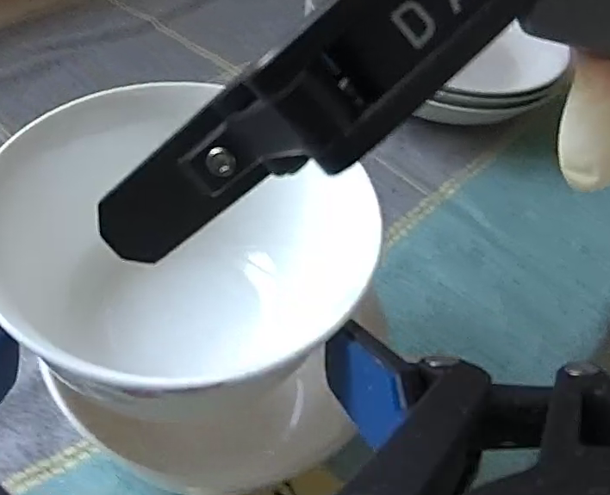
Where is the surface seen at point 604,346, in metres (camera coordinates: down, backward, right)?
(0.051, -0.287, 0.148)

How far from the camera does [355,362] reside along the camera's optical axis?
128 mm

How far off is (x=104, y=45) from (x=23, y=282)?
30.8 cm

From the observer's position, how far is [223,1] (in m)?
0.48

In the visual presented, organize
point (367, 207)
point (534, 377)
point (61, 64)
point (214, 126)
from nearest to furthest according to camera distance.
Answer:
1. point (214, 126)
2. point (367, 207)
3. point (534, 377)
4. point (61, 64)

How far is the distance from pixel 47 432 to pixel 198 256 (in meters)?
0.10

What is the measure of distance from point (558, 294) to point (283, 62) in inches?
10.34

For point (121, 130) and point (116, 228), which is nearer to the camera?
point (116, 228)

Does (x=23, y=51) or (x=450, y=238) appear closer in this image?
(x=450, y=238)

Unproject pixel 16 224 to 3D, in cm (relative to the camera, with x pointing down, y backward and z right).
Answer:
(-0.5, -15.7, -7.5)

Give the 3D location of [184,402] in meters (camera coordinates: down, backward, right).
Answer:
(0.032, -0.126, -0.024)

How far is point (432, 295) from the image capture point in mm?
297

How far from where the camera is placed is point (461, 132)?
39.1cm

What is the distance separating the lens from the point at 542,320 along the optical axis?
0.29 meters

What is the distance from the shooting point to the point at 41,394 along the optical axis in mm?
229

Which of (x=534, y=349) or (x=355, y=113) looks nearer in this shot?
(x=355, y=113)

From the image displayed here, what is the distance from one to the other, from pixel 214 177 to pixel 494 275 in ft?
0.75

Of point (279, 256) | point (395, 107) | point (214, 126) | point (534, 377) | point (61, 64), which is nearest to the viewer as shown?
point (395, 107)

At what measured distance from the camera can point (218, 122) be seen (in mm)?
107

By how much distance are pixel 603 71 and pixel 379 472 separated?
11.6cm

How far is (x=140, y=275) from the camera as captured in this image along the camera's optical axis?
0.18 m

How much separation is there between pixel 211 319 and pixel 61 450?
0.09 m

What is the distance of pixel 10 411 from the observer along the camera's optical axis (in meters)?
0.22
